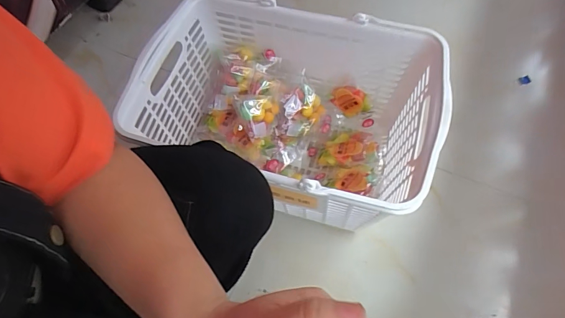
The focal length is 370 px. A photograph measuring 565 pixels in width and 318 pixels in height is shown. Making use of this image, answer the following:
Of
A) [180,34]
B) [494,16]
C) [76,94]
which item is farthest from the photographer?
[494,16]

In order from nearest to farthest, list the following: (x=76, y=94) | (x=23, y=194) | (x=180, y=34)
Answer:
(x=23, y=194)
(x=76, y=94)
(x=180, y=34)

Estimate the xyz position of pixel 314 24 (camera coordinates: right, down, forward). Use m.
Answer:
(0.053, -0.220, 0.600)

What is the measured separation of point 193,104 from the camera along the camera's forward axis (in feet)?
2.244

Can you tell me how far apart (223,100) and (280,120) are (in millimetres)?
118

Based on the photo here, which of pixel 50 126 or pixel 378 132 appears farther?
pixel 378 132

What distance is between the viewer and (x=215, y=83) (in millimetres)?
725

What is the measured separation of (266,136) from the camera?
0.656 m

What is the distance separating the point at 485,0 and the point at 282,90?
79.6 centimetres

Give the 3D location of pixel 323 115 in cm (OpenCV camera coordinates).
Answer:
(7.8, -8.2, 69.4)

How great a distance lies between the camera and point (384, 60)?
0.609 metres

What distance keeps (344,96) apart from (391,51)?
118mm

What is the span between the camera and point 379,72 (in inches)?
24.81

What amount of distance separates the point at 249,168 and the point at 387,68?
14.46 inches

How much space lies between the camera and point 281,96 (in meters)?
0.641

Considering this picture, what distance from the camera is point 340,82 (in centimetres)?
67.4

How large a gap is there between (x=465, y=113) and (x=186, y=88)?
63.8 cm

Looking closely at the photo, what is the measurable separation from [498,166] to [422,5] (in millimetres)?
579

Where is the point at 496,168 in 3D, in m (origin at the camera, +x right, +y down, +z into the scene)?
(0.466, 0.021, 0.796)

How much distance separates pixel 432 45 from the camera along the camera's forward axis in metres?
0.552

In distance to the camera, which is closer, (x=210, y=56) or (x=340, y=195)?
(x=340, y=195)

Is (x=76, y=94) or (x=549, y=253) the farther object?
(x=549, y=253)

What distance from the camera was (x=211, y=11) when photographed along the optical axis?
2.117ft
